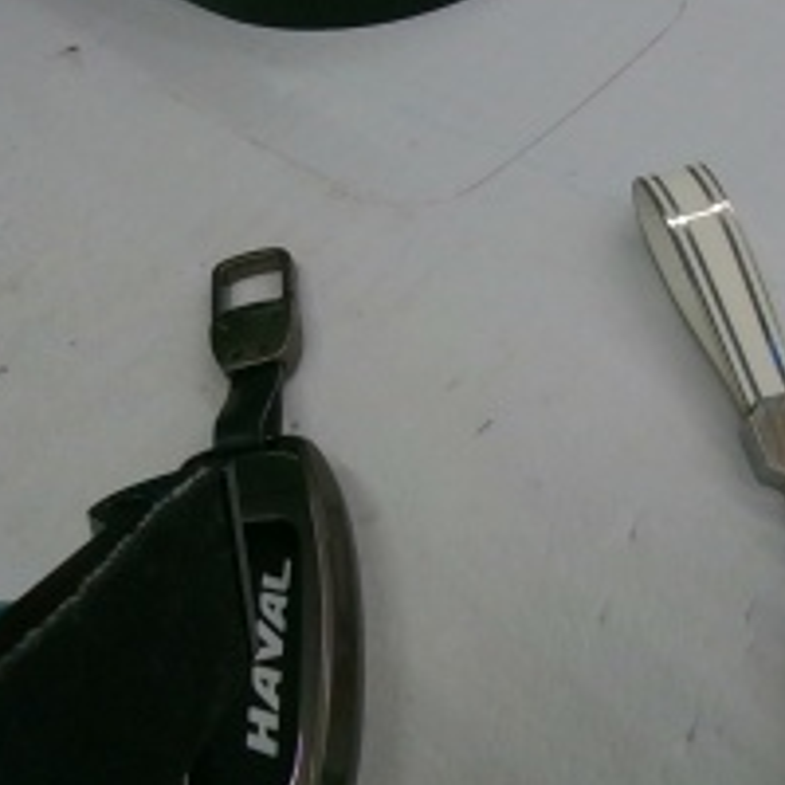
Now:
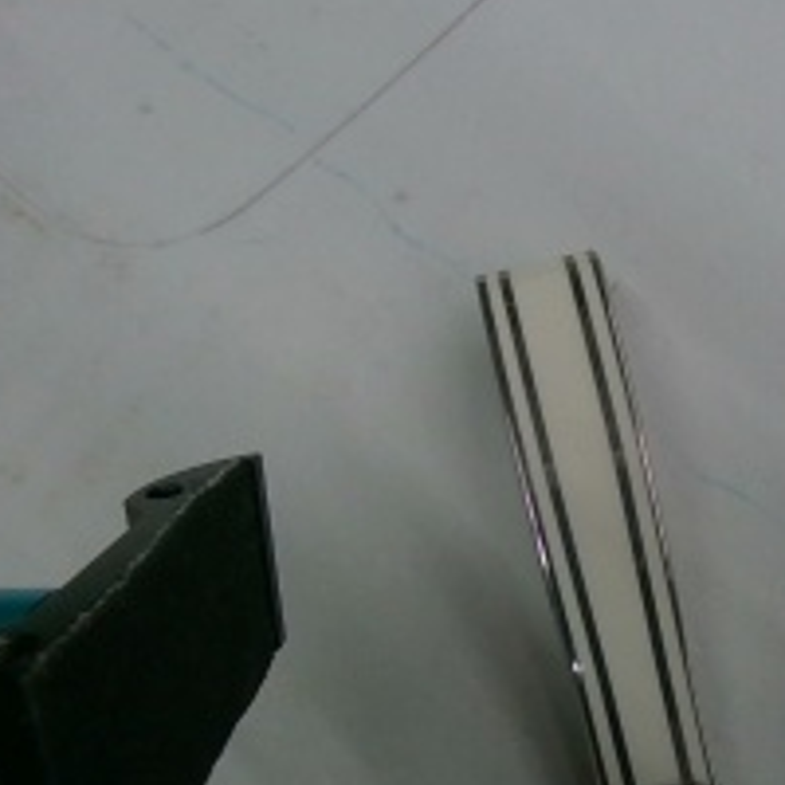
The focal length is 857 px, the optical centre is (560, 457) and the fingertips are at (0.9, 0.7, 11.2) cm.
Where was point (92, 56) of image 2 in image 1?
[378, 124]
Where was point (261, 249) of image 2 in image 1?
[492, 202]
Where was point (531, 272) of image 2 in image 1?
[670, 174]
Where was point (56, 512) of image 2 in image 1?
[386, 327]
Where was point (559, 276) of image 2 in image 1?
[686, 173]
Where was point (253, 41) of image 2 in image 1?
[474, 111]
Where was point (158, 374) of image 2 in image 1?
[439, 261]
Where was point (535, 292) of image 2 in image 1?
[673, 180]
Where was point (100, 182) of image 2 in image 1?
[390, 178]
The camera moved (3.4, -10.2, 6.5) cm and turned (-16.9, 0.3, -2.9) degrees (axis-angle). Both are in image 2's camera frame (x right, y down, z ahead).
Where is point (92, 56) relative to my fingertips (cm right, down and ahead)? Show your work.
Same point in image 1: (378, 124)
Lens distortion: small
Without the rotation = (378, 124) rotated by (16.9, -0.3, 2.9) degrees = (366, -228)
Shift in y = -228 - 56 = -284 px
Pixels from centre = -228 - 457 = -685 px
Depth = (focal length × move down - pixels from centre × move ahead) / shift = (857 × (-10.2) - (-685) × 6.5) / (-284) = (-8741.4 - (-4452.5)) / (-284) = -4288.9 / (-284) = 15.1 cm
Right of the camera = (x - centre x) × depth / focal length = (92 - 560) × 15.1 / 857 = -8.2 cm
Down from the camera = (y - centre y) × depth / focal length = (56 - 457) × 15.1 / 857 = -7.1 cm
From the fingertips = (right, down, depth) - fingertips = (-8.2, -7.1, 15.1) - (0.9, 0.7, 11.2) = (-9.1, -7.8, 3.9) cm
Is that point where the fingertips would close? no
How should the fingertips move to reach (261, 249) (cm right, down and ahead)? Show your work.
Same point in image 1: (492, 202)
Lens distortion: small
Without the rotation = (492, 202) rotated by (16.9, -0.3, 2.9) degrees = (499, -114)
Shift in y = -114 - 249 = -363 px
Pixels from centre = -114 - 457 = -571 px
Depth = (focal length × move down - pixels from centre × move ahead) / shift = (857 × (-10.2) - (-571) × 6.5) / (-363) = (-8741.4 - (-3711.5)) / (-363) = -5029.9 / (-363) = 13.9 cm
Right of the camera = (x - centre x) × depth / focal length = (261 - 560) × 13.9 / 857 = -4.8 cm
Down from the camera = (y - centre y) × depth / focal length = (249 - 457) × 13.9 / 857 = -3.4 cm
From the fingertips = (right, down, depth) - fingertips = (-4.8, -3.4, 13.9) - (0.9, 0.7, 11.2) = (-5.7, -4.1, 2.7) cm
Is that point where the fingertips would close? no
